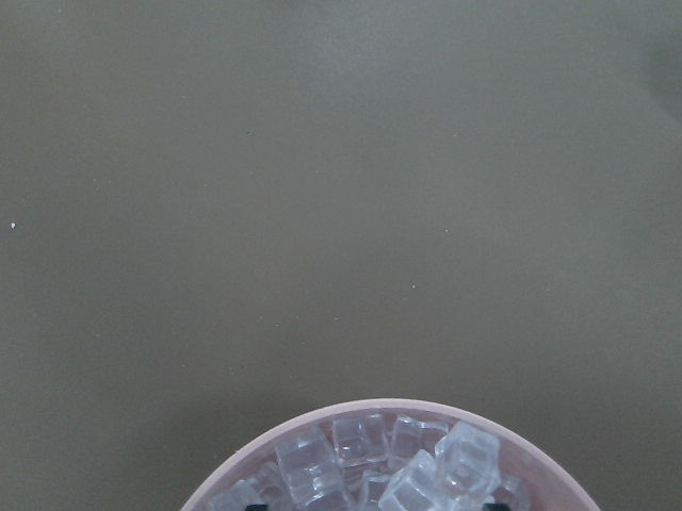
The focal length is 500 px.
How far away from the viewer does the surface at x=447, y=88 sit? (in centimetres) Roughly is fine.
Roughly 33 cm
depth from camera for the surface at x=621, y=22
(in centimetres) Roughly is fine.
Roughly 34 cm
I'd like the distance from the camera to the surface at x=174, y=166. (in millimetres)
Roughly 320 mm
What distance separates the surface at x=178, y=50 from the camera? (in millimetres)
Roughly 337 mm
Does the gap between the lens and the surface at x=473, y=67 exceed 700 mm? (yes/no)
No
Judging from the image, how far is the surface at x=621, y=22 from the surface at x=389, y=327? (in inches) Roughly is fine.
Roughly 11 in
